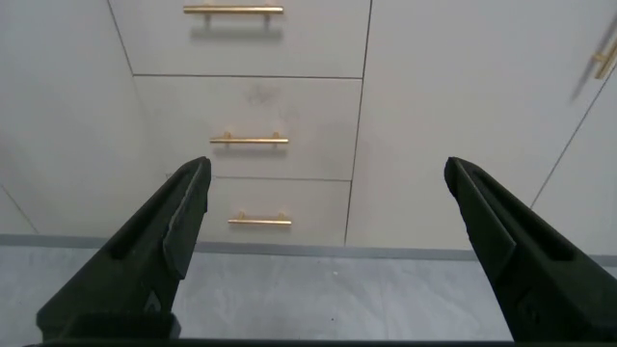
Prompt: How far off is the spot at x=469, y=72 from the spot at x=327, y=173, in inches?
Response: about 11.7 in

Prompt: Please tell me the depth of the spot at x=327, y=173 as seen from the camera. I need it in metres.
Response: about 0.622 m

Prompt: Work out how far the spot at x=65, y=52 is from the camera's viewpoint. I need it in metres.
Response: about 0.503 m

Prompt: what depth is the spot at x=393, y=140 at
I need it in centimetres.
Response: about 57.4 cm

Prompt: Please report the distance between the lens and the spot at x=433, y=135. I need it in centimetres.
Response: about 56.5 cm

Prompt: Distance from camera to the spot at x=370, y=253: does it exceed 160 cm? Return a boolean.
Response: false

